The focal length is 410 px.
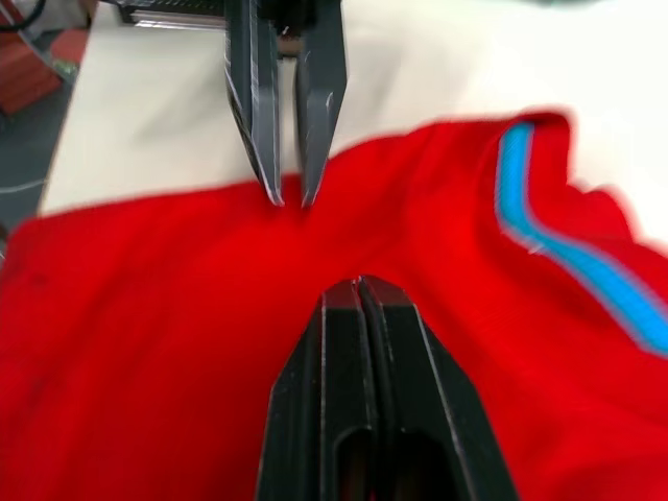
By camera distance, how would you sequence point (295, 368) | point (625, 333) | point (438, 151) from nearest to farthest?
point (295, 368)
point (625, 333)
point (438, 151)

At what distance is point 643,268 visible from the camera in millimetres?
125

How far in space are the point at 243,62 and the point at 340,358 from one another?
9.8 centimetres

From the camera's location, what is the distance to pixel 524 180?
0.153m

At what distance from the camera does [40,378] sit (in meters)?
0.104

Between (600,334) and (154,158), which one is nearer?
(600,334)

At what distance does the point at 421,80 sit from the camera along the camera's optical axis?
0.199 m

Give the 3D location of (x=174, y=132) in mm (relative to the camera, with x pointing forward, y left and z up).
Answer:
(189, 73, 55)

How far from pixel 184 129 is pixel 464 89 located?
0.437 ft

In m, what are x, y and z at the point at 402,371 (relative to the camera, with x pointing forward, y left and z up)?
(0.060, -0.011, -0.018)

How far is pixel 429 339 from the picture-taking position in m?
0.069

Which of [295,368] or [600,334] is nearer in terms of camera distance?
[295,368]

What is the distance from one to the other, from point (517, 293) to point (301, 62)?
9.9cm

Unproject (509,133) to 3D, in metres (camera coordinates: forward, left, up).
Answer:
(0.163, -0.073, 0.048)

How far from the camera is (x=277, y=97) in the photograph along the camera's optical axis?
0.128 metres

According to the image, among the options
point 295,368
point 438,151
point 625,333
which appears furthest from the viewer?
point 438,151

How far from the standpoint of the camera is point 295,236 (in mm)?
129

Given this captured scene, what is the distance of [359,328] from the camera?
0.068 m

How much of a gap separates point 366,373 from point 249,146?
90 millimetres

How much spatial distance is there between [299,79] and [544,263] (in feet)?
0.328

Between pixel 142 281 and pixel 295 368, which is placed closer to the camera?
pixel 295 368

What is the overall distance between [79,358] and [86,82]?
0.165m

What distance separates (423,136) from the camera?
16.5 centimetres
